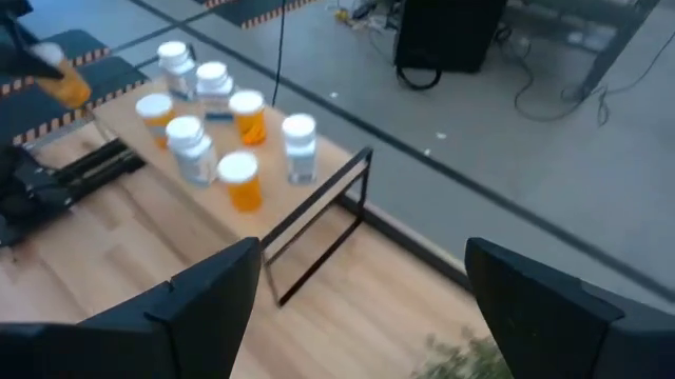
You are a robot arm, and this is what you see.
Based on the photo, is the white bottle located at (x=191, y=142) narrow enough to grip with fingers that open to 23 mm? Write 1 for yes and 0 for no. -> 0
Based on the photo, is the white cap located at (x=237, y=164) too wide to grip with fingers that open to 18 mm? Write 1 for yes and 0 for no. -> 1
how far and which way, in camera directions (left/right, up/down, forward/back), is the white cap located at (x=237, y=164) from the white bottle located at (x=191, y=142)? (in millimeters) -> right by 58 / down by 27 / back by 10
